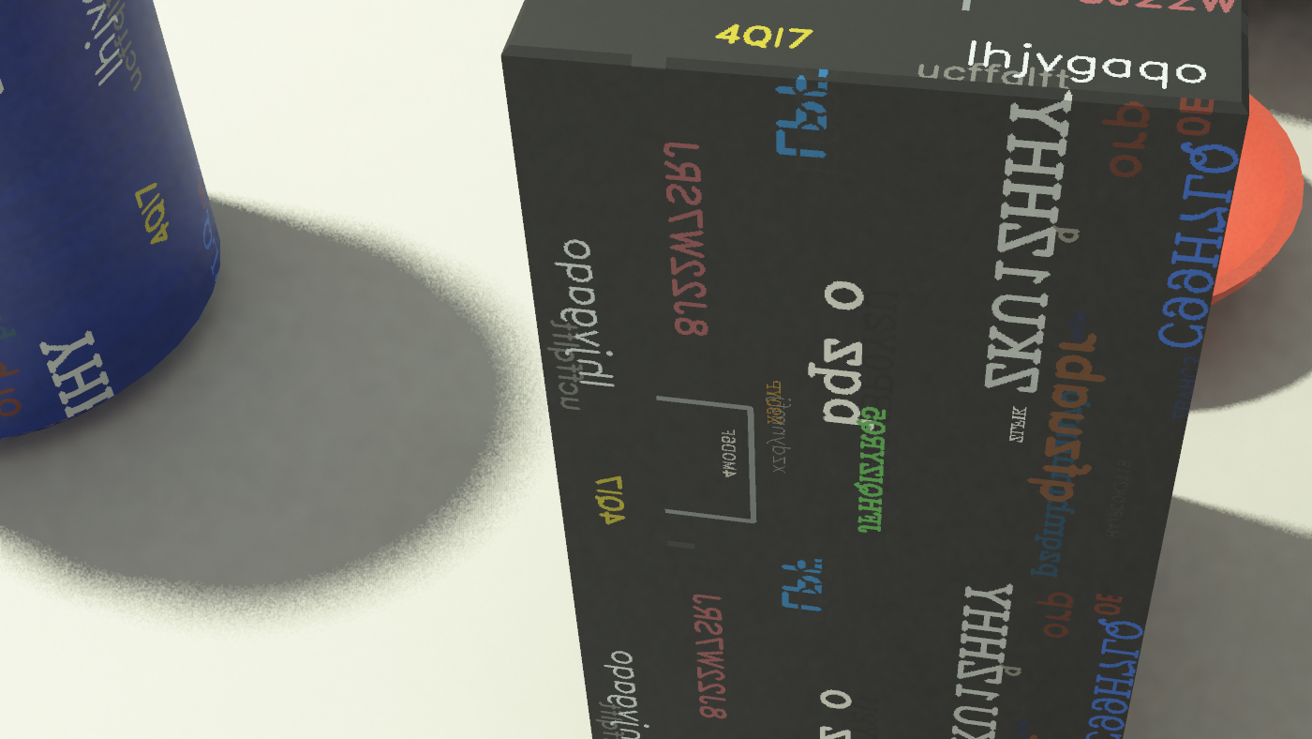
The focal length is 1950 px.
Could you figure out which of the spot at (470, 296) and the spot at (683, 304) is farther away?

the spot at (470, 296)

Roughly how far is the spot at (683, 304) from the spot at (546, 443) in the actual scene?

0.12 m

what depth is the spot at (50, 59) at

0.30 m

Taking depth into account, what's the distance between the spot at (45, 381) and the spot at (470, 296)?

0.08 m

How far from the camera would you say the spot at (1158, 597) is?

0.31 m

